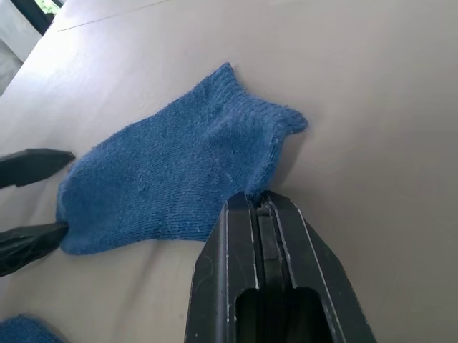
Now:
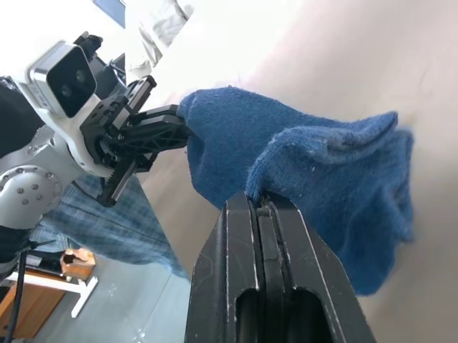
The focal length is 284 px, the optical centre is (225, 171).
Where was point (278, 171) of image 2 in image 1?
moved
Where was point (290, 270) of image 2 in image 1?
on the gripper
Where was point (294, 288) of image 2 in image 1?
on the gripper
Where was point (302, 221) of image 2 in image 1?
on the gripper
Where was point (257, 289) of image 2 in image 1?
on the gripper
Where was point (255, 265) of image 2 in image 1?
on the gripper
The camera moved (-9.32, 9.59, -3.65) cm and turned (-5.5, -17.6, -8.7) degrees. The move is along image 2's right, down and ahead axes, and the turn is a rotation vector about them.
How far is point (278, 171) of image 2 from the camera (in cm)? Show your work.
Same point in image 1: it moved, so can't triangulate
Estimated depth ≈ 9.3 cm
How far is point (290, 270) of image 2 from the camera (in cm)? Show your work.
Same point in image 1: it moves with the camera, so can't triangulate
Estimated depth ≈ 5.9 cm
